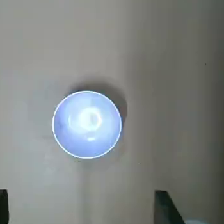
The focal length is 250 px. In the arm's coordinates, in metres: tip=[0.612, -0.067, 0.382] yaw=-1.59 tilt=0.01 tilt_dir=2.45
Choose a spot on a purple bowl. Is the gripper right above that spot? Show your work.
Purple bowl: pixel (86, 125)
Spot straight below the gripper: (96, 114)
Offset right in the image ≈ -0.020 m
Offset up in the image ≈ -0.024 m
Image right, in the arm's axes = (cos(yaw), sin(yaw)) = (cos(-1.59), sin(-1.59)) = (-0.019, -1.000)
Image up, in the arm's axes = (-sin(yaw), cos(yaw)) = (1.000, -0.019)
Move = offset right * image right + offset up * image up = -0.020 * (-0.019, -1.000) + (-0.024) * (1.000, -0.019) = (-0.024, 0.020) m
Goal = tip + move = (0.612, -0.067) + (-0.024, 0.020) = (0.588, -0.047) m
Length of the move = sqrt((-0.024)^2 + 0.020^2) = 0.031 m
Lined up (within 0.02 m)? 0.031 >= 0.02, so no
